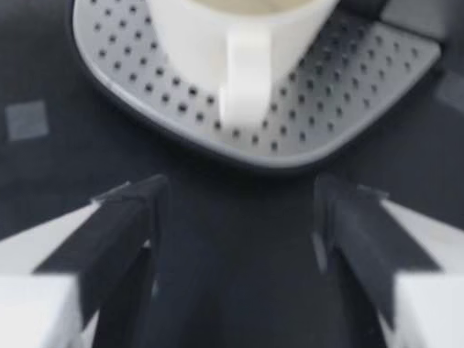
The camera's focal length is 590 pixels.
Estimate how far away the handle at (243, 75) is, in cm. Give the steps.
Physical size ≈ 1.5 cm
Endpoints: (226, 74), (272, 79)
Size in the image = √((272 - 226)² + (79 - 74)²) = 46 px
Depth = focal length × physical size / size in the image = 590 × 1.5 / 46 = 19.2 cm
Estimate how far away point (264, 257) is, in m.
0.288
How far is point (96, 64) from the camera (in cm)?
26.7
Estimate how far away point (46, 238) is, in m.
0.085
